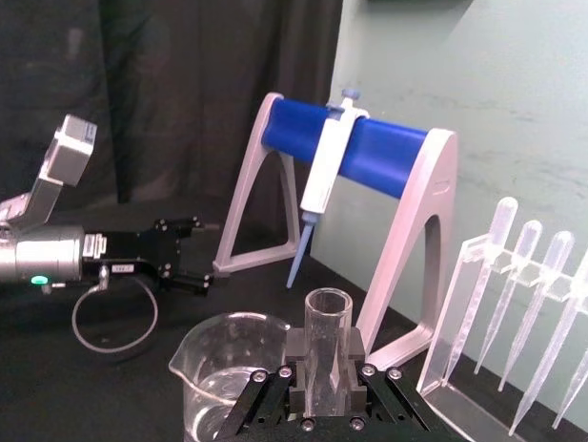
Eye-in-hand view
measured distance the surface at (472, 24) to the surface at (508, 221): 21 inches
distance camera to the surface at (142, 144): 31 inches
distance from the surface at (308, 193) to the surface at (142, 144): 20 inches
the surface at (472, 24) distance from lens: 26 inches
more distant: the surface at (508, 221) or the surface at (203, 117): the surface at (203, 117)
